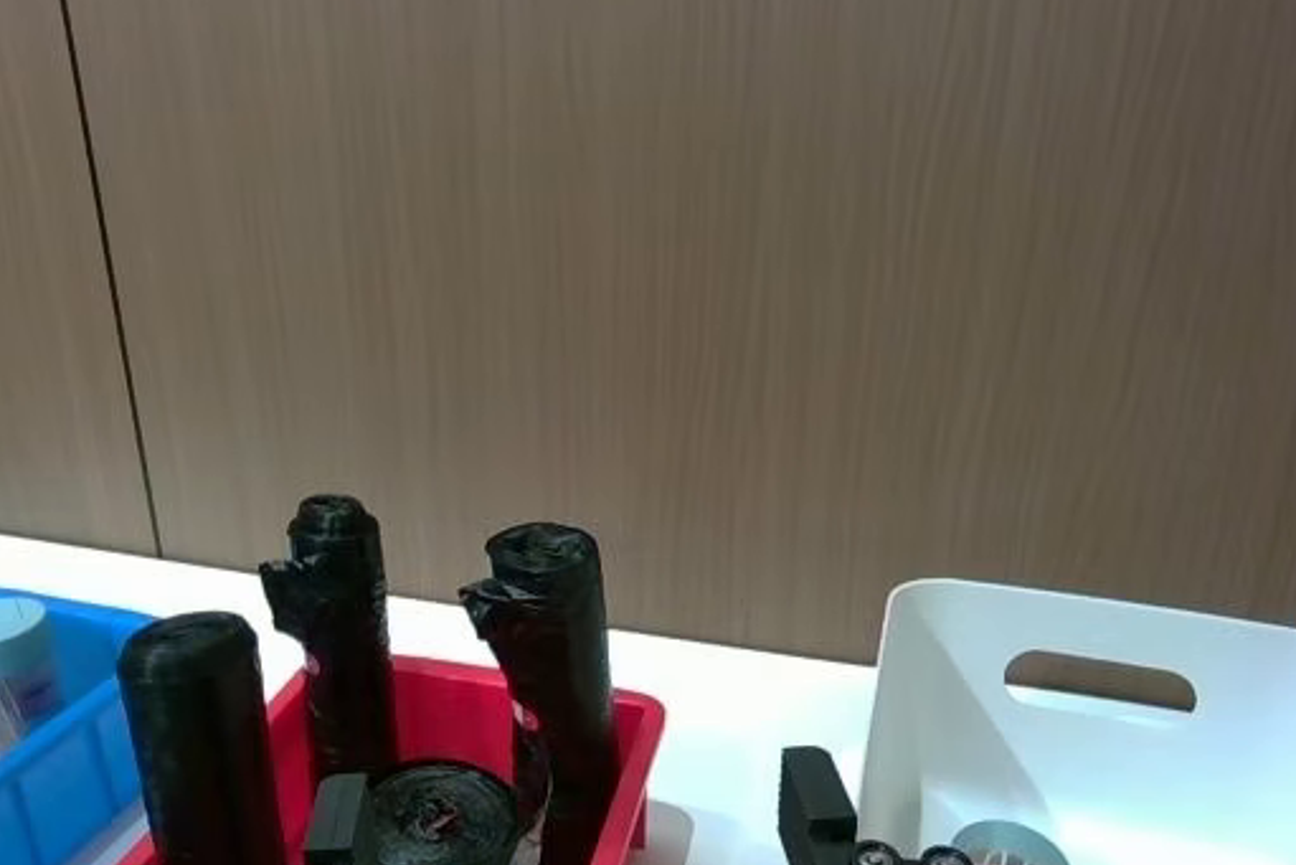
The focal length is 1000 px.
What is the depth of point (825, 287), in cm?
54.6
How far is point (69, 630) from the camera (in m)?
0.534
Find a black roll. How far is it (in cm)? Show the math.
Location: (188, 673)
Endpoints: (150, 827), (276, 809)
Size in the image = √((276 - 150)² + (827 - 809)²) = 127 px
Real size ≈ 4.2 cm
Depth = focal length × real size / size in the image = 1000 × 4.2 / 127 = 33.1 cm
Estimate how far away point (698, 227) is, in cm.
55.4
